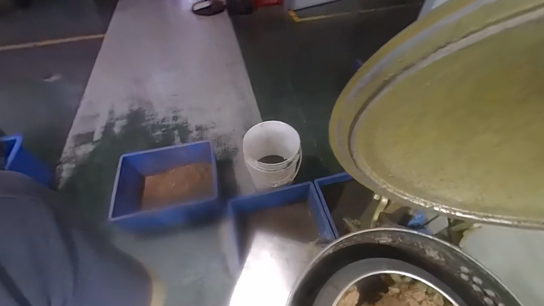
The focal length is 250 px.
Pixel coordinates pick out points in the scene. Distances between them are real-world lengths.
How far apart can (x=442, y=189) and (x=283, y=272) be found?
0.357 metres

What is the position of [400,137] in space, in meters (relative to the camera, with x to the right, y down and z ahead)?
(0.196, -0.023, 0.379)

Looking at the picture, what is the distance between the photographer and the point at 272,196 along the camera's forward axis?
1.447 metres

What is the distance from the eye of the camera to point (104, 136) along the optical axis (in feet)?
5.820

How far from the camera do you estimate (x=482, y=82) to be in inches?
10.42

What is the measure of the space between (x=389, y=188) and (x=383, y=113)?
20.8 centimetres

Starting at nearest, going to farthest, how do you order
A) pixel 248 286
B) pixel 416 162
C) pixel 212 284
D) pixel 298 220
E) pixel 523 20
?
pixel 523 20 → pixel 416 162 → pixel 248 286 → pixel 212 284 → pixel 298 220

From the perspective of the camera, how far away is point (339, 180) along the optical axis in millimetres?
1396

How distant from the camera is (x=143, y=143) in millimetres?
1732

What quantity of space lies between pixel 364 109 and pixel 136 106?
209.4 cm

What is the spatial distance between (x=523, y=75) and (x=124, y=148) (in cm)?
198.4

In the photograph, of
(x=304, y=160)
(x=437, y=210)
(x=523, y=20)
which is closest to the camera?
(x=523, y=20)

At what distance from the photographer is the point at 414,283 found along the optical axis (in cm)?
55.5

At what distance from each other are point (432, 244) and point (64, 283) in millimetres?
650

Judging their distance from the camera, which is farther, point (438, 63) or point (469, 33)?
point (438, 63)

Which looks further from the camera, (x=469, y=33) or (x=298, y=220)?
(x=298, y=220)

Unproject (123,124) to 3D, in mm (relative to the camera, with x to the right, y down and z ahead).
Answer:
(-1076, -209, 1796)

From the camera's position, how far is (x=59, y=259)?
0.167m

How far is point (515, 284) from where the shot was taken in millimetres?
884

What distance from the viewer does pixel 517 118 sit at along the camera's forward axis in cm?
32.5

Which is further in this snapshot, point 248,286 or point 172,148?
point 172,148

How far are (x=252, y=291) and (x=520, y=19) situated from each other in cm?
57.6

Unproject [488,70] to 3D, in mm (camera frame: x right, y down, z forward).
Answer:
(213, -81, 243)
